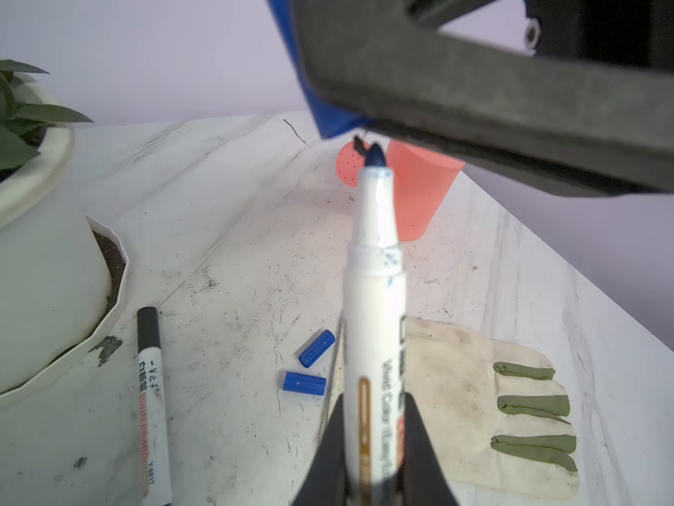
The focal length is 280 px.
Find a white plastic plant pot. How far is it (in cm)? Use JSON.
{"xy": [46, 280], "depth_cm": 16.3}
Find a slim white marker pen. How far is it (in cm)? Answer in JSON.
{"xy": [366, 440], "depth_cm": 5.7}
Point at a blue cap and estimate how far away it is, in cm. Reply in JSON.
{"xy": [324, 341], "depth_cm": 26.3}
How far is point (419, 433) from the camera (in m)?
0.064
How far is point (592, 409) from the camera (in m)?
0.323
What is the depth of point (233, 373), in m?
0.234
